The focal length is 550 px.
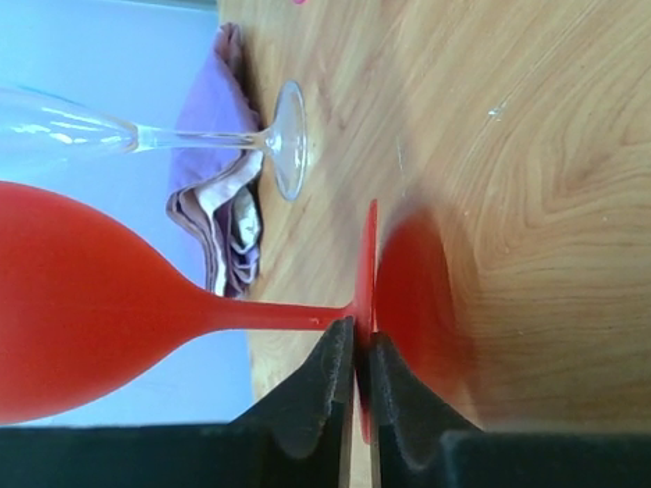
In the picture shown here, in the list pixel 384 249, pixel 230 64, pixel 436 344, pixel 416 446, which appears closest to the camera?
pixel 416 446

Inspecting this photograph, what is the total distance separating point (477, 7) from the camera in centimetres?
13.5

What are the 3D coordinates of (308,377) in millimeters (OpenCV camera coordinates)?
(-3, 26, 105)

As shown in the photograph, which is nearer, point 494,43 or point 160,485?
point 160,485

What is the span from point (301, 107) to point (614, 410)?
24.2 cm

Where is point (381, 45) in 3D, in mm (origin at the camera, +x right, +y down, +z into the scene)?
(20, -70, 194)

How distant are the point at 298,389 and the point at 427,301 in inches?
2.99

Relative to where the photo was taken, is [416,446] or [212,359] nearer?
[416,446]

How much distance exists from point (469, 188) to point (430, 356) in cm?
5.5

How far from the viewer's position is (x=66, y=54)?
2.167 feet

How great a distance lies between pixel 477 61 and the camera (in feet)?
0.444

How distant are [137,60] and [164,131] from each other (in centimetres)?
42.2

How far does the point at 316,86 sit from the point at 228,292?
0.868 ft

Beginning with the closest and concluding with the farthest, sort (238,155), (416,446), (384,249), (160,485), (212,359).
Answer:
1. (160,485)
2. (416,446)
3. (384,249)
4. (238,155)
5. (212,359)

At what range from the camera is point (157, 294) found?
0.545ft

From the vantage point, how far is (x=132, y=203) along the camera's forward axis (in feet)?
2.033

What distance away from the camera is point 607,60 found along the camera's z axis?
9.5 cm

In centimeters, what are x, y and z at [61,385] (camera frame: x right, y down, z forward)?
(-7.7, 4.1, 16.1)

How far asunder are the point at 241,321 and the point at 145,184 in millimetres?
497

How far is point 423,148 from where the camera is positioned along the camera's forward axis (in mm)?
165

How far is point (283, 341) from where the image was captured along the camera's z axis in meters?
0.374

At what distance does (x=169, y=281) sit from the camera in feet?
0.558

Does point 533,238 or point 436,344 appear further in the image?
point 436,344
